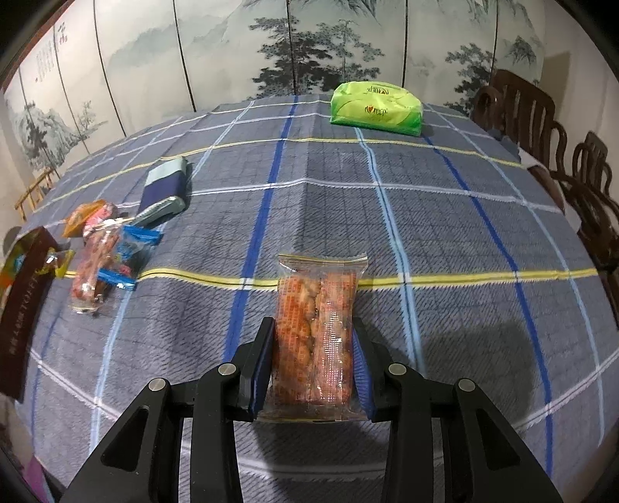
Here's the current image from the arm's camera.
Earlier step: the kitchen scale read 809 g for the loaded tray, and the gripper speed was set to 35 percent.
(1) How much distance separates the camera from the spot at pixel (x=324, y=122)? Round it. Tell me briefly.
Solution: 13 inches from the camera.
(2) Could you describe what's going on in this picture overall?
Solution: A black gripper is positioned around a clear packet of orange-brown food on a table covered with a blue-grey checked cloth. More colourful packets and a dark box sit on the left, and a bright green pack lies near the far end. Behind the table are panels painted with trees and misty mountains, with dark wooden chairs on the right.
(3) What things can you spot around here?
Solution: I can see a clear food packet, a green pack, several colourful wrapped packets, a dark box, a checked tablecloth, wooden chairs, painted panels and a black gripper.
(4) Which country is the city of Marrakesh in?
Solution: Marrakesh is in Morocco.
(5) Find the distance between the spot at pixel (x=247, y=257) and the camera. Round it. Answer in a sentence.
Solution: I'd say 7 inches.
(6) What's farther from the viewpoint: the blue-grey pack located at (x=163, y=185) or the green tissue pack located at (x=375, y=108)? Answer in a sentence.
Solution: The farther one is the green tissue pack.
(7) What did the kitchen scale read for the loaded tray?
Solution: 809 g
